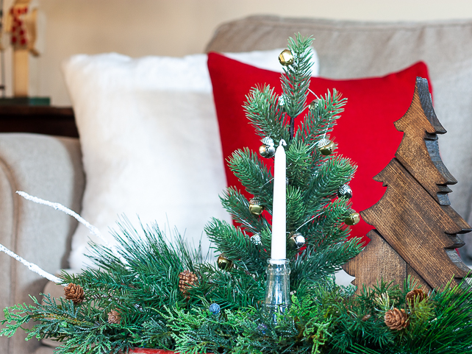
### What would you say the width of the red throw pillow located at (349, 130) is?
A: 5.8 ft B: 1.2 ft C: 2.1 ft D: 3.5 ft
B

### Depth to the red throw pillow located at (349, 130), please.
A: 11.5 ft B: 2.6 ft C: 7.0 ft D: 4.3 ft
C

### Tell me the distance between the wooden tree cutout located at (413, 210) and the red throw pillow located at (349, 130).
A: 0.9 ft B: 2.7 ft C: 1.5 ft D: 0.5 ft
B

